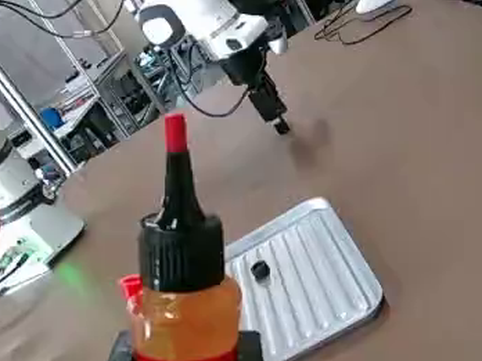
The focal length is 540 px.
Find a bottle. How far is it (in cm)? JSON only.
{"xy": [184, 311], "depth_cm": 12.6}
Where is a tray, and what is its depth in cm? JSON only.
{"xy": [320, 291], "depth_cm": 57.0}
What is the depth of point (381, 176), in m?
0.708
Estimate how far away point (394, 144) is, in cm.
76.0
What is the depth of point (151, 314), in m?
0.128
